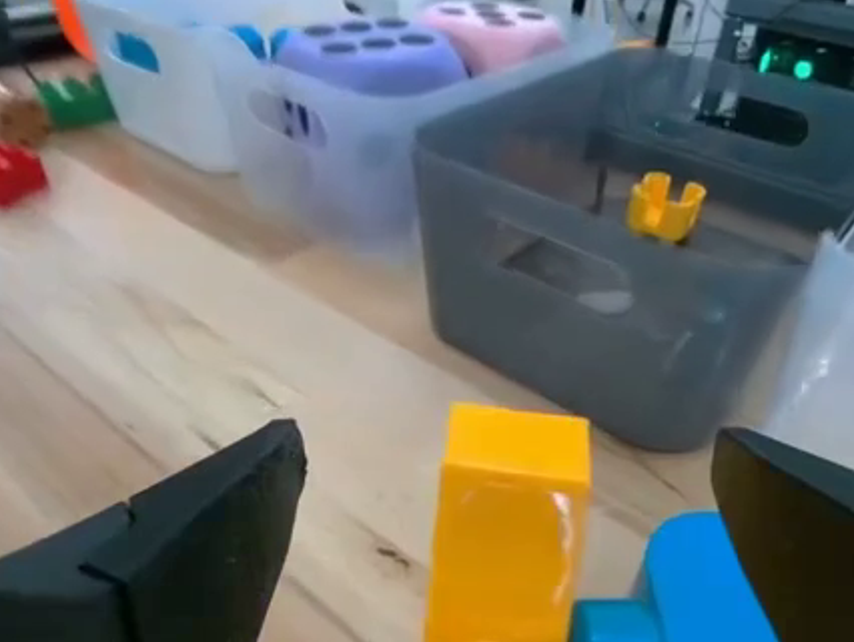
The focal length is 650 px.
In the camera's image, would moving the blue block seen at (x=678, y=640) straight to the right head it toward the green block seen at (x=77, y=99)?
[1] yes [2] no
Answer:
2
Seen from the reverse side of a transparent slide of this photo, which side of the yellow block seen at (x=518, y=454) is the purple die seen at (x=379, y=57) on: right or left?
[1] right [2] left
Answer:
1
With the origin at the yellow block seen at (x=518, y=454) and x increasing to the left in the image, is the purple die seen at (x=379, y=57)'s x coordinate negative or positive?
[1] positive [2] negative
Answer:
1
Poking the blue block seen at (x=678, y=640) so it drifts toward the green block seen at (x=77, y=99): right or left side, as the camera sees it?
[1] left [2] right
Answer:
2
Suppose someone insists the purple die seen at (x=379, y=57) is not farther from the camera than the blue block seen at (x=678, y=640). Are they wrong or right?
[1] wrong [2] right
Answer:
1
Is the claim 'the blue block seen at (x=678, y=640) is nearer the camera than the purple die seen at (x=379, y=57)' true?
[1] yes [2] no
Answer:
1
